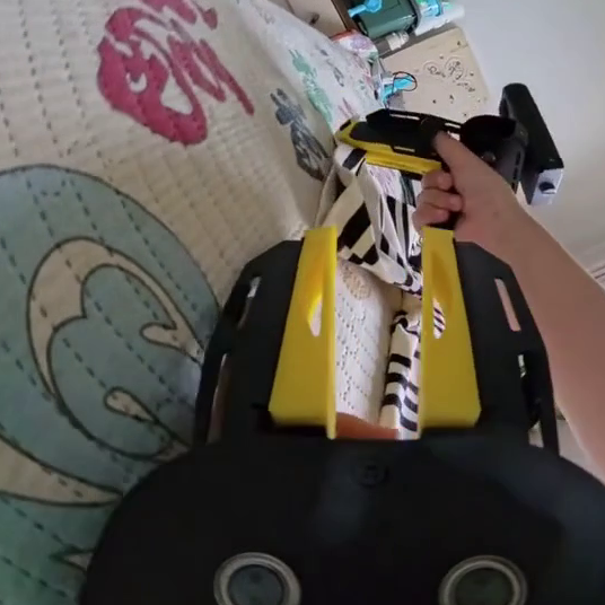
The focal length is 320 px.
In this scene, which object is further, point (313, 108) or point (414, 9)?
point (414, 9)

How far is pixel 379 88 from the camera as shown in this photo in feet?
4.325

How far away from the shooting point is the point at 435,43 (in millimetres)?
1640

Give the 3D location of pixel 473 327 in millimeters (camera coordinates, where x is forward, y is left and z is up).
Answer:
(76, -44, -8)

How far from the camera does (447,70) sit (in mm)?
1737

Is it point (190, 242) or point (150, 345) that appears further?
point (190, 242)

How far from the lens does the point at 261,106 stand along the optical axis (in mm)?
233

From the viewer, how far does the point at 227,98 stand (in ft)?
0.629

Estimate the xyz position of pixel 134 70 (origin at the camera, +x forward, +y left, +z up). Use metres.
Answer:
(0.121, 0.091, 0.105)

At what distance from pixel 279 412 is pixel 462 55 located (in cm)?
267.5

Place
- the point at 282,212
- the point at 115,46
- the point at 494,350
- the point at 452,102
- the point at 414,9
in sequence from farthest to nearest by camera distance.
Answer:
the point at 452,102
the point at 414,9
the point at 282,212
the point at 115,46
the point at 494,350

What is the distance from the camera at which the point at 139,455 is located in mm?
96

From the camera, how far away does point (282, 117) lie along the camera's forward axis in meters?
0.264

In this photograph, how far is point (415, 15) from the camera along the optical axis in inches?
54.10

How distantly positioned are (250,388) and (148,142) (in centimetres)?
11.8

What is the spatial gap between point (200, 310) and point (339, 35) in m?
1.762

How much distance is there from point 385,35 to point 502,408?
94.96 inches

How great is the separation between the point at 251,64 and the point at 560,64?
2.850 m

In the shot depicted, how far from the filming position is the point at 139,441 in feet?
0.321

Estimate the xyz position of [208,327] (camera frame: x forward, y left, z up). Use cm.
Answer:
(13.8, 4.1, -1.2)

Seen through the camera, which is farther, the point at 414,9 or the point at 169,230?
the point at 414,9

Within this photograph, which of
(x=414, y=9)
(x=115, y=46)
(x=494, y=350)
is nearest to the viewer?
(x=494, y=350)

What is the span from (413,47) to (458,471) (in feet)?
8.456
